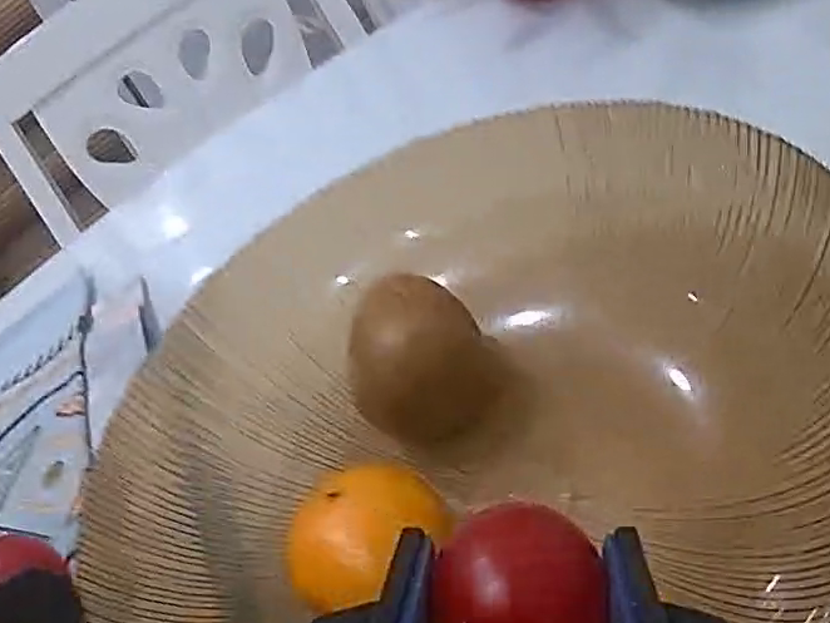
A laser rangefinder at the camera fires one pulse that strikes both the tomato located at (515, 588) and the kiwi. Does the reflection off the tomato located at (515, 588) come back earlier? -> Yes
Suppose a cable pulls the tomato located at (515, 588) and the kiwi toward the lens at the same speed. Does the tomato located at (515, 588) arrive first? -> Yes
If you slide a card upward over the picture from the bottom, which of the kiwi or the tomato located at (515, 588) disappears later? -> The kiwi
